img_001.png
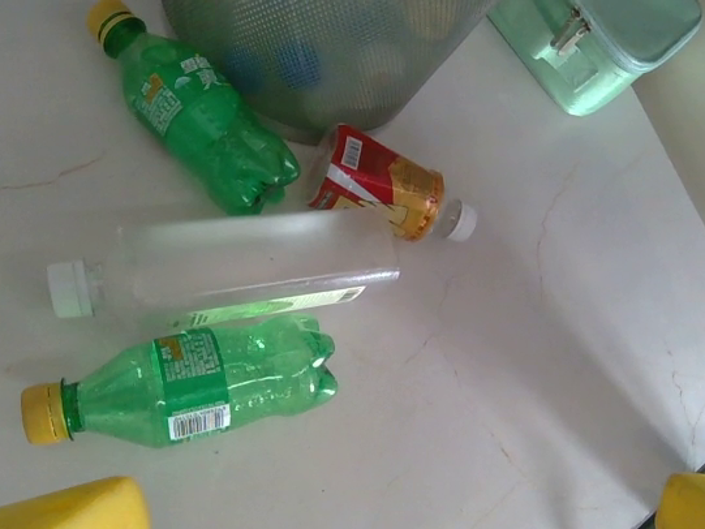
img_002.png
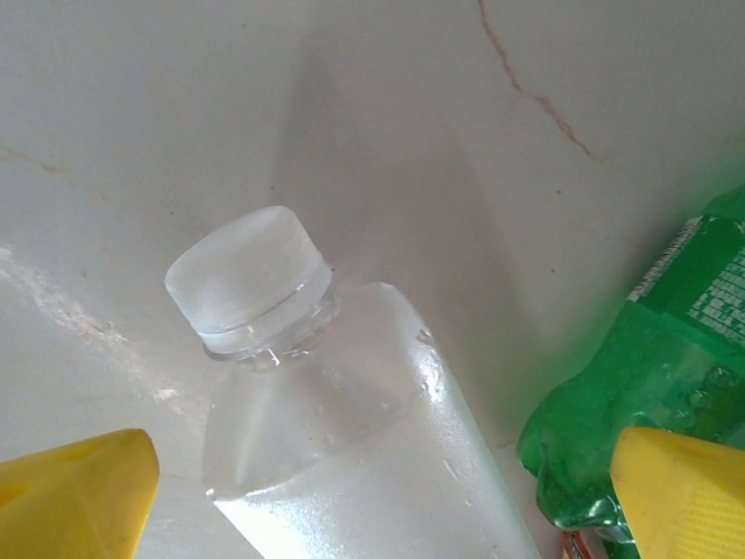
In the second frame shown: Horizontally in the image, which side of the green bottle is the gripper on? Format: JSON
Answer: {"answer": "left"}
